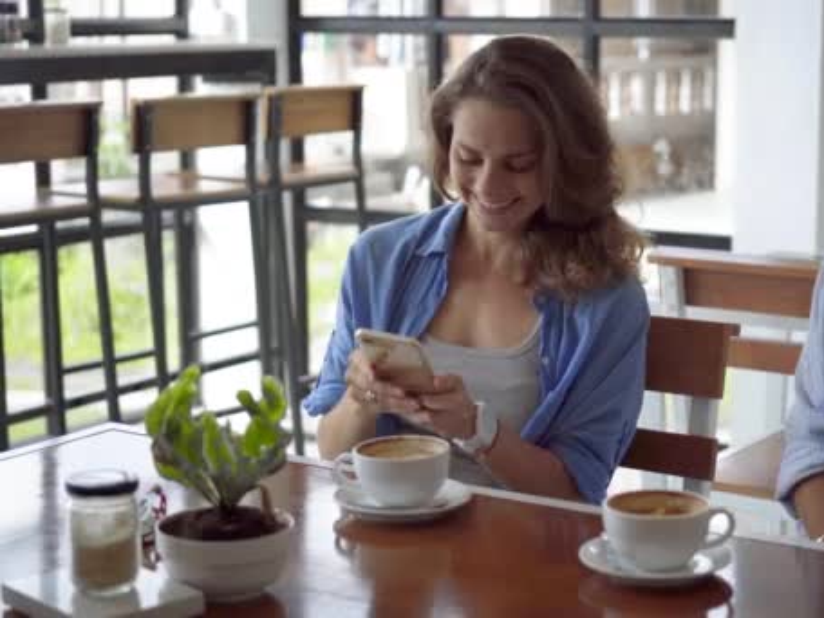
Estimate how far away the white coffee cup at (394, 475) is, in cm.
241.0
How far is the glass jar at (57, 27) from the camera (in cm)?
597.4
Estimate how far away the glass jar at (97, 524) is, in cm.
211.3
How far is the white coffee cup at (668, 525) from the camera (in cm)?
220.4
